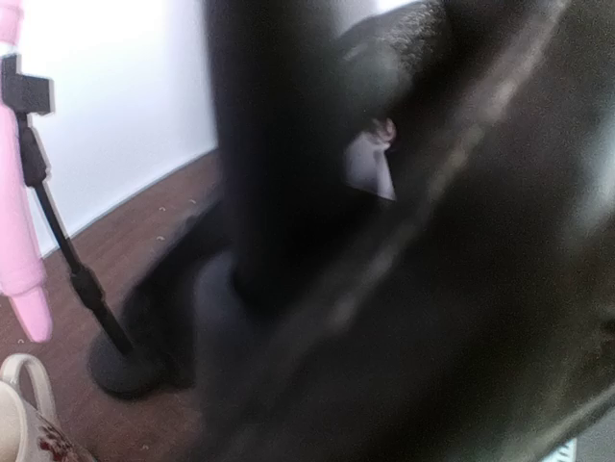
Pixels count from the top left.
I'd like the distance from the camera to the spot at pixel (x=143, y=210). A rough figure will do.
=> 55 cm
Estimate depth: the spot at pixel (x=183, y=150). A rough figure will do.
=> 71 cm
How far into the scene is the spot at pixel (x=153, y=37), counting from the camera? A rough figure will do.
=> 51 cm
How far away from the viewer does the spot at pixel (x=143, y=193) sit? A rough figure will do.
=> 59 cm
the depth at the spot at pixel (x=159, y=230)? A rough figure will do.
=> 51 cm
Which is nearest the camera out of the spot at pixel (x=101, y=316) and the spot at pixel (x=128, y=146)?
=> The spot at pixel (x=101, y=316)
